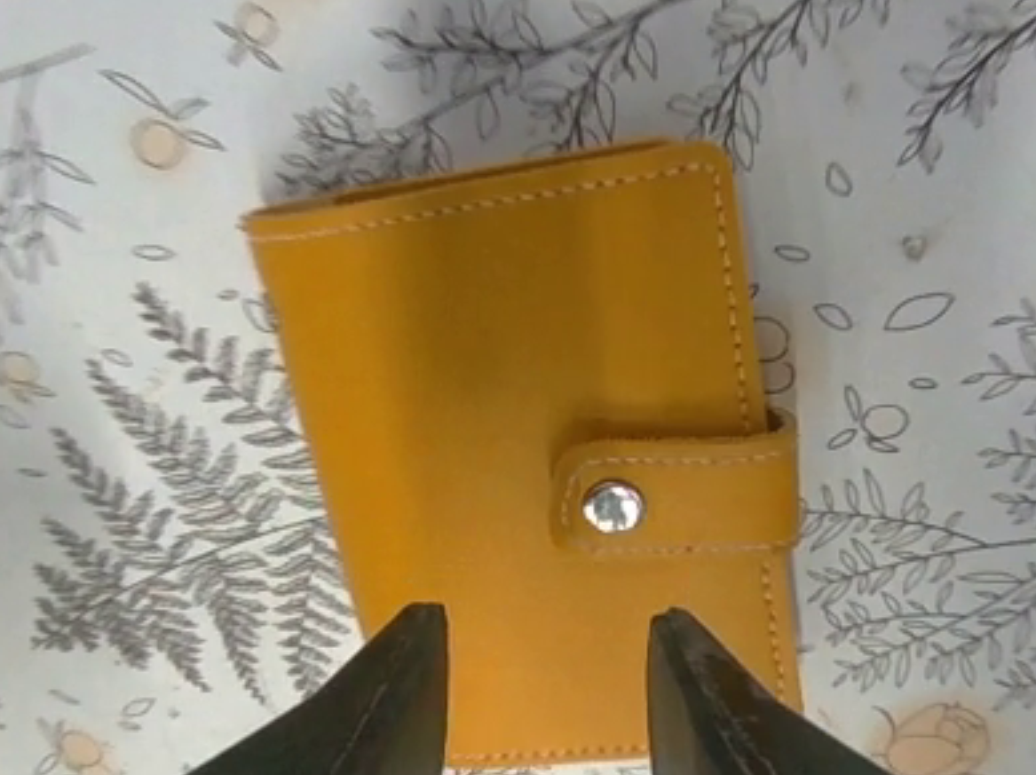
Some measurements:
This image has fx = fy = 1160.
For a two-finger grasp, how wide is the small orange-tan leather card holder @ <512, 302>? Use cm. ~7.6 cm.
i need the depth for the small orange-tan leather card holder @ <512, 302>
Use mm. ~176 mm.
